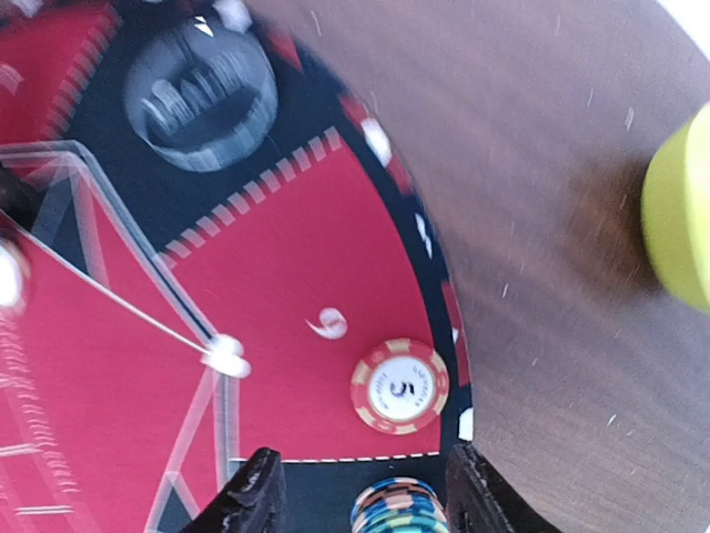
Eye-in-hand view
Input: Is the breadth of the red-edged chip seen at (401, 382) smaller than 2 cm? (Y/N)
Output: N
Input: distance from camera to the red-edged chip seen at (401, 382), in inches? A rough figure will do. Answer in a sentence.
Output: The distance from the camera to the red-edged chip seen at (401, 382) is 6 in.
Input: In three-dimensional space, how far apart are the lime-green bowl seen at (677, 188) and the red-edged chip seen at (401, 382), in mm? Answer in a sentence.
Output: The lime-green bowl seen at (677, 188) and the red-edged chip seen at (401, 382) sit about 149 mm from each other.
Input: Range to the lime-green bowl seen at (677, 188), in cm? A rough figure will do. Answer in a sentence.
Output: The z-distance from the camera to the lime-green bowl seen at (677, 188) is 12 cm.
